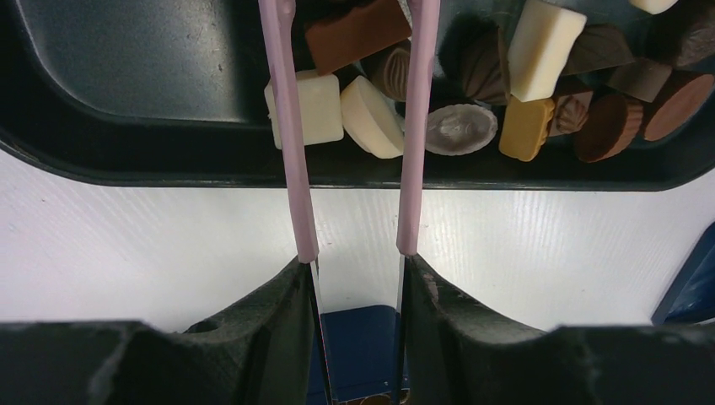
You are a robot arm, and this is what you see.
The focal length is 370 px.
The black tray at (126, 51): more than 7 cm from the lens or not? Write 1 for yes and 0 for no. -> 1
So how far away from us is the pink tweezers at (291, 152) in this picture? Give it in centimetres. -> 10.8 cm
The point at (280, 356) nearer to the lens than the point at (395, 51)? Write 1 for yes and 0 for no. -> 1
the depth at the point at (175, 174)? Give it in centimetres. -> 13.8 cm
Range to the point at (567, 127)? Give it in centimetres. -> 17.0 cm
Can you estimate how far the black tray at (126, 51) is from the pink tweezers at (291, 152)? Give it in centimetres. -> 7.6 cm
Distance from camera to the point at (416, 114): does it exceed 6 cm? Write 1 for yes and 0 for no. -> 1
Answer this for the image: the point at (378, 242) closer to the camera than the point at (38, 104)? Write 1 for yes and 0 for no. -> 0
